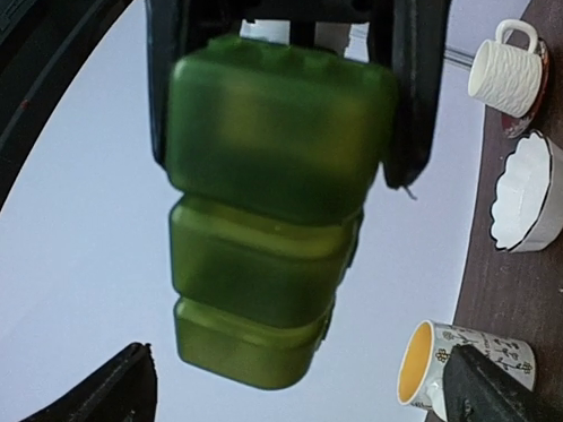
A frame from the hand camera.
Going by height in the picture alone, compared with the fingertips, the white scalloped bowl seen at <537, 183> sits higher.
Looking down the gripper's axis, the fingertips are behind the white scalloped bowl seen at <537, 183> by 292 millimeters.
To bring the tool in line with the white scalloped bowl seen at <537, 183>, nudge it right.
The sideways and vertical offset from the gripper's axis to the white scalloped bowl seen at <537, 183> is 281 millimeters right and 86 millimeters down.
